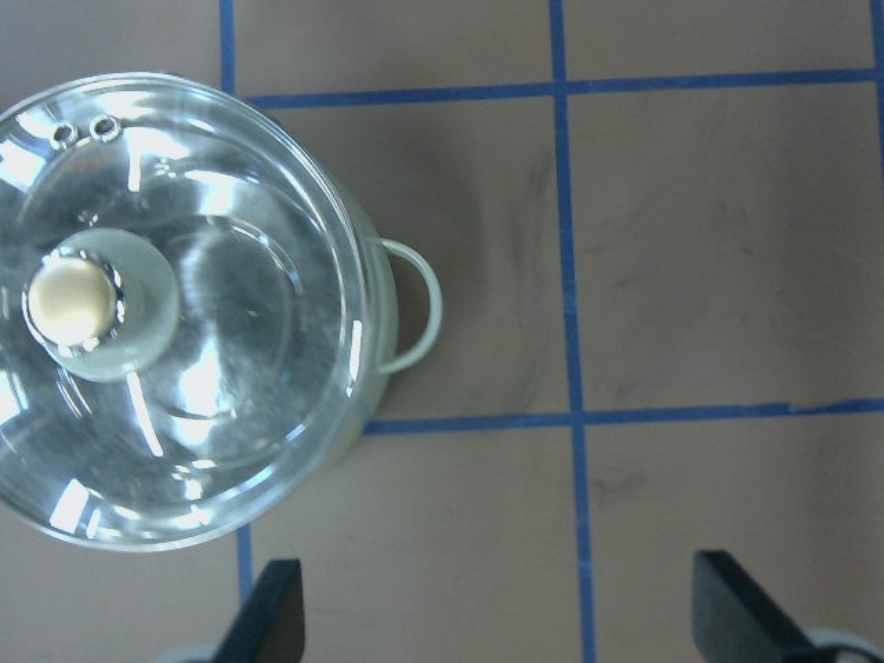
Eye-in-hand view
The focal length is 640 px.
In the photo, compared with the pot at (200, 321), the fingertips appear lower.
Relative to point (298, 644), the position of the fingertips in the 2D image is higher.
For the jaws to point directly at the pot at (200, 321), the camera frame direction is up.
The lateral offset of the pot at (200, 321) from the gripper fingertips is 6.3 inches left.
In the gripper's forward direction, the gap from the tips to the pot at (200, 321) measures 9.2 inches.
